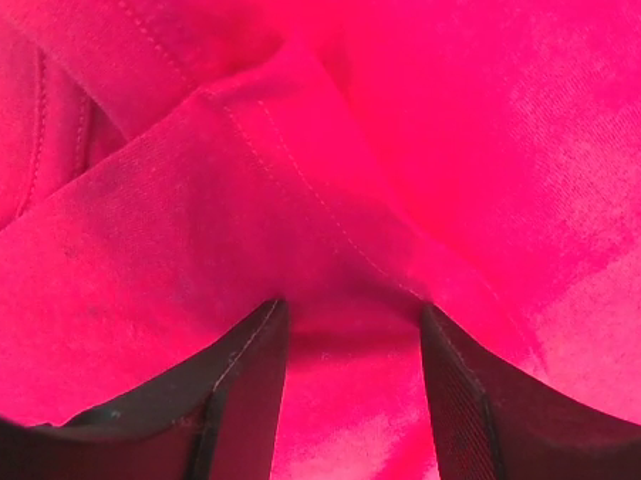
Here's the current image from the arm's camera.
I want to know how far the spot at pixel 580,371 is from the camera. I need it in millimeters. That's 156 millimeters.
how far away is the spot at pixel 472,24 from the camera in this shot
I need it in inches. It's about 4.6 inches away.
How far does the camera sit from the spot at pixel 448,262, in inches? Roughly 5.4 inches.
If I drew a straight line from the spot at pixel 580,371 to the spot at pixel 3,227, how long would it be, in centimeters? Approximately 15.8 centimeters.
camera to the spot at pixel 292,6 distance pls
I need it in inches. It's 4.5 inches away.
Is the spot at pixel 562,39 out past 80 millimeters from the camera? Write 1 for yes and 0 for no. 1
